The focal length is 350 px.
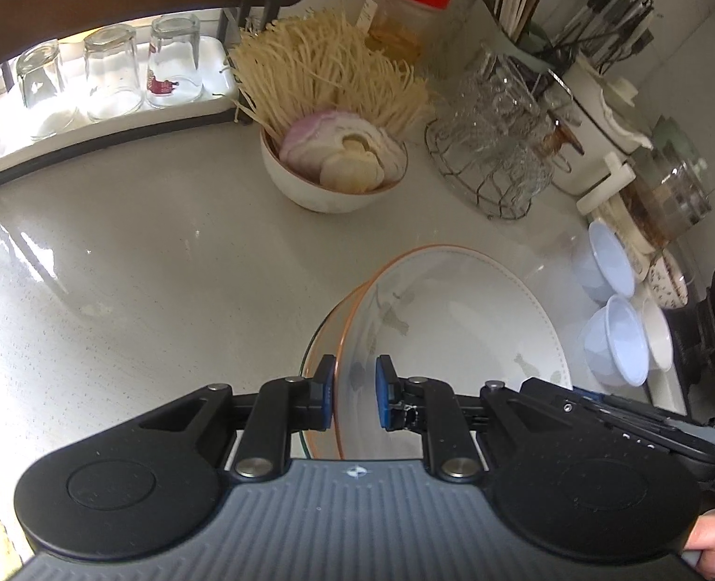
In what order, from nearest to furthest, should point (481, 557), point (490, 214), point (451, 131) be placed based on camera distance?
1. point (481, 557)
2. point (451, 131)
3. point (490, 214)

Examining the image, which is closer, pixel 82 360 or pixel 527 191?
pixel 82 360

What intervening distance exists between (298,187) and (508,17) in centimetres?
39.1

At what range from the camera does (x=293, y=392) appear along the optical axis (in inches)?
3.86

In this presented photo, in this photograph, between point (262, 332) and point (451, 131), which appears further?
point (451, 131)

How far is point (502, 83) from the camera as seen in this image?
273 mm

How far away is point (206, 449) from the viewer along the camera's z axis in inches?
2.64

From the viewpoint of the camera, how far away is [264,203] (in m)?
0.278

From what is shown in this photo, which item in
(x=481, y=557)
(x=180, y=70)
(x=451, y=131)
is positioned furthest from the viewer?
(x=451, y=131)

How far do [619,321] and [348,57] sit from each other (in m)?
0.451

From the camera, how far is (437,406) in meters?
0.087

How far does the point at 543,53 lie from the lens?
39.4 cm

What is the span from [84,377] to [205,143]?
0.221m

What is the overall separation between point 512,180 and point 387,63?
7.07 inches

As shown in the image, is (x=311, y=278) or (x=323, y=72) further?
(x=311, y=278)

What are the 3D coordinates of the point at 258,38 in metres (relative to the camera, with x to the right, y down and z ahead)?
(-0.073, -0.184, 0.201)

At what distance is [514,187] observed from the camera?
34.4 centimetres

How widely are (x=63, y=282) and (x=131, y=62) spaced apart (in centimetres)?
21.6

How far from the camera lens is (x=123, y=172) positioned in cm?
23.7

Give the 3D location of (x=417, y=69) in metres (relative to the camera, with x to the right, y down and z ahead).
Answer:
(0.081, -0.296, 0.399)

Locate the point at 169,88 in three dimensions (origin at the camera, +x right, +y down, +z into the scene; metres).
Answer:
(-0.179, -0.191, 0.258)

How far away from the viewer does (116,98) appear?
0.802 feet

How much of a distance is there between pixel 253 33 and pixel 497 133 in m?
0.243
